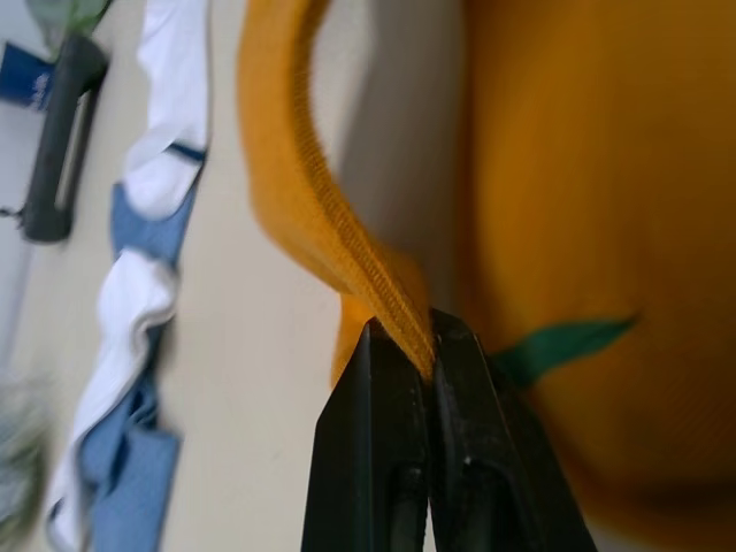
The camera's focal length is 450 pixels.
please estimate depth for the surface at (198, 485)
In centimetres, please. I'd say 19.0 cm.
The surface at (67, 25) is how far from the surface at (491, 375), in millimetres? 683 mm
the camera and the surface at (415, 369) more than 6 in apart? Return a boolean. false
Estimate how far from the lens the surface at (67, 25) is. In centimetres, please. It's roughly 54.2 cm from the lens.
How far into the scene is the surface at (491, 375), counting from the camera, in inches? The depth is 2.6 in.
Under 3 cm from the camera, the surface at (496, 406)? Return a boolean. false
